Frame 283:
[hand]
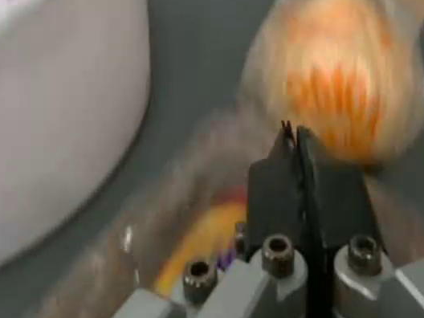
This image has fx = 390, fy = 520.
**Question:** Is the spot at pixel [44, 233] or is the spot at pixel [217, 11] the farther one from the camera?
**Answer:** the spot at pixel [217, 11]

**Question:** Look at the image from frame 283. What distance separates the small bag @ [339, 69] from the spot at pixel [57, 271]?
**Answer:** 142 millimeters

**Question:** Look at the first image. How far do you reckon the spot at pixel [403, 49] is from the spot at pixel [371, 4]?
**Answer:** 22 millimeters

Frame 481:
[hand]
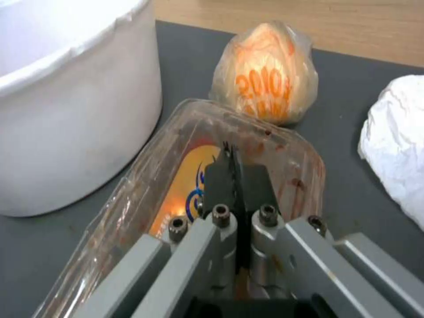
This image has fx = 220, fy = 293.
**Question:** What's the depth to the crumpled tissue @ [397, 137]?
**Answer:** 156 millimeters

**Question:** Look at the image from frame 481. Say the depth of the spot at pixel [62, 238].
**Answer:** 164 millimeters

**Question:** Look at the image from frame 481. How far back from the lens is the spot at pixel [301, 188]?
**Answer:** 152 millimeters

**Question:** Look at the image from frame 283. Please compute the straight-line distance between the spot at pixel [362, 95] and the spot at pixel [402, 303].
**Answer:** 98 millimeters

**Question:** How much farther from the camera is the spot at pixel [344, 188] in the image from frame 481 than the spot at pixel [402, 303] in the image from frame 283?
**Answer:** 78 millimeters

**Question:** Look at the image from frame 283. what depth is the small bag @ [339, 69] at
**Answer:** 160 millimeters

